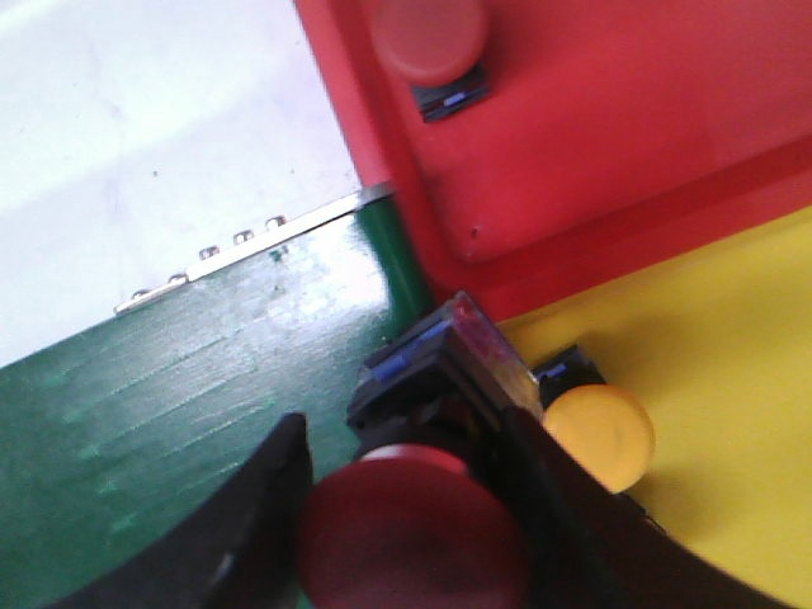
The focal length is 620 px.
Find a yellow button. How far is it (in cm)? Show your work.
Location: (599, 424)
Endpoints: (567, 391), (645, 469)
Span in the image = √((645 - 567)² + (469 - 391)²) = 110 px
Actual span ≈ 3.6 cm
Distance = focal length · actual span / span in the image = 620 · 3.6 / 110 = 20.3 cm
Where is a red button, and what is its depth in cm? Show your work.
Location: (429, 41)
Endpoints: (374, 43), (484, 43)
Span in the image = 484 - 374 = 110 px
Actual span ≈ 3.6 cm
Distance = focal length · actual span / span in the image = 620 · 3.6 / 110 = 20.3 cm
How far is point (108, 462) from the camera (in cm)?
23.8
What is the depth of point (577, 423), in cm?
21.3
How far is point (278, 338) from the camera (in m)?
0.226
